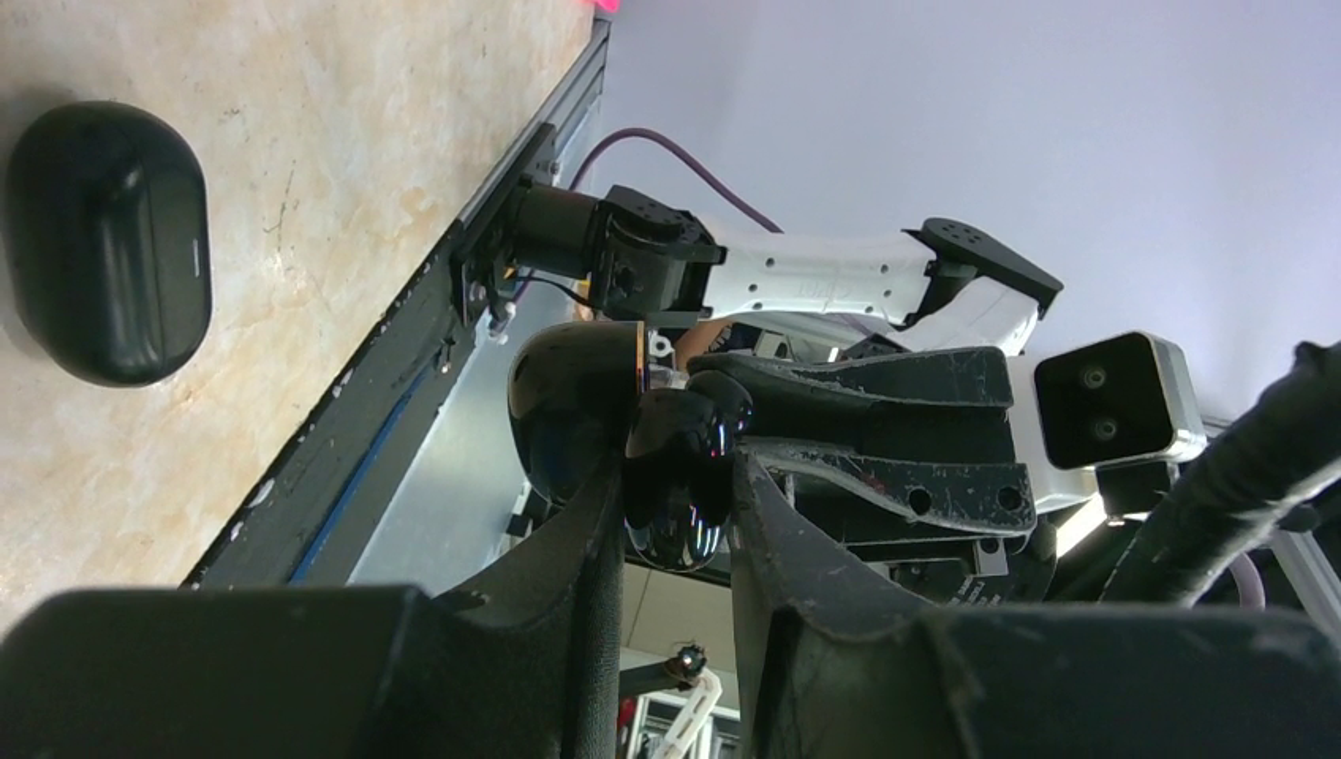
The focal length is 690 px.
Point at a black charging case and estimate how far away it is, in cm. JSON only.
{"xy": [105, 188], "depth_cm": 14.1}
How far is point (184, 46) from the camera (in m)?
0.18
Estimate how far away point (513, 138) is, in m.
0.49
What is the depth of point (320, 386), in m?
0.30
